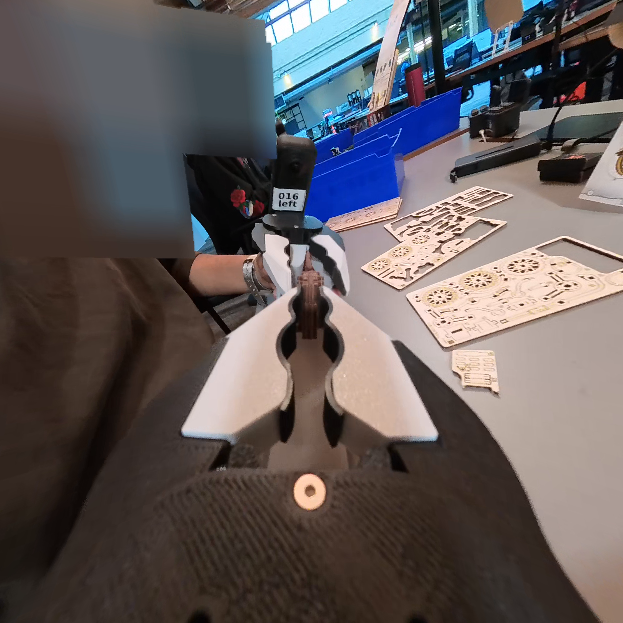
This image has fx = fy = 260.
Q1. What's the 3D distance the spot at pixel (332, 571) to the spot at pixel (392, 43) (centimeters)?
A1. Approximately 153.1 centimeters.

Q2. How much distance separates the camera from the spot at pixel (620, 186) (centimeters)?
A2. Approximately 25.7 centimeters.

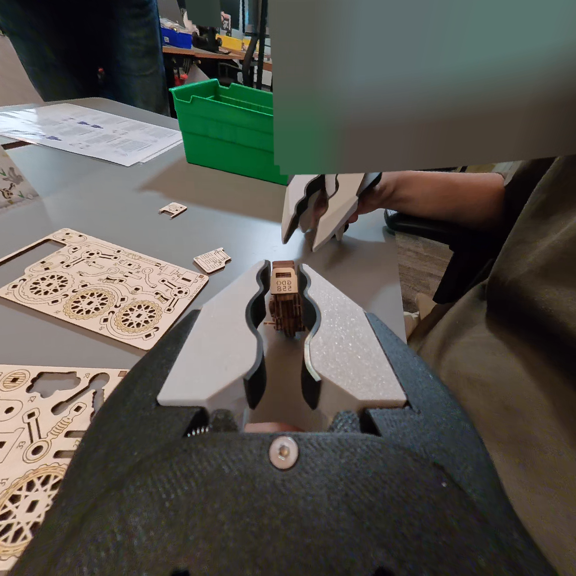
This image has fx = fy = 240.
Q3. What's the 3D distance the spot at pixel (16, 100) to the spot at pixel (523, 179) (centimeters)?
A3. Approximately 283.6 centimeters.

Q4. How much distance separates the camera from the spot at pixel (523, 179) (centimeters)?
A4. Approximately 30.1 centimeters.

